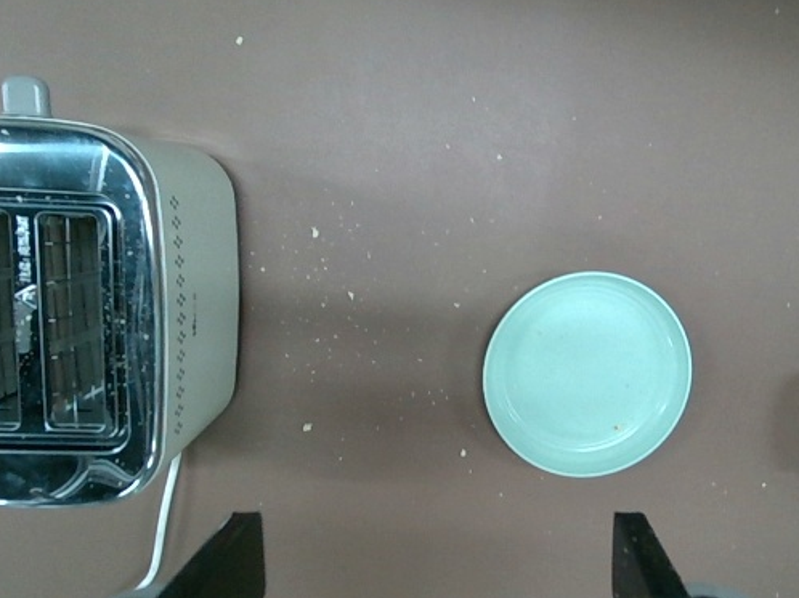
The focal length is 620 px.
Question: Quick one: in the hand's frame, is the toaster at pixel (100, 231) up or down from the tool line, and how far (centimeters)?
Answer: up 8.1 cm

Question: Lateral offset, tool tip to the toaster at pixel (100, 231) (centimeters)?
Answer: left 22.2 cm

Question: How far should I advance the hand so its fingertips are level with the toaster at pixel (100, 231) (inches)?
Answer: 8.7 in

